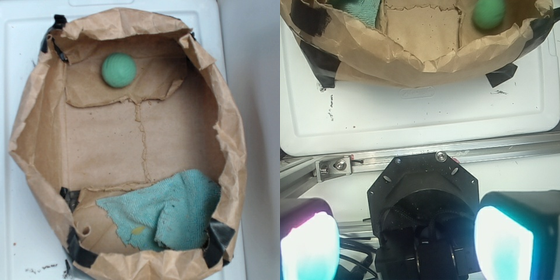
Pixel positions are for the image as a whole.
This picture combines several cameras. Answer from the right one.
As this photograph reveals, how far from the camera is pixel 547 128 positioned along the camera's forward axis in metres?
0.277

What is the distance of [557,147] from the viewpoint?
10.94 inches

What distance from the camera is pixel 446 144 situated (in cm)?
26.5

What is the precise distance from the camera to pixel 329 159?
24.6cm

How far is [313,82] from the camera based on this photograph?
0.831ft

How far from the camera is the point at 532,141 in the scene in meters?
0.276
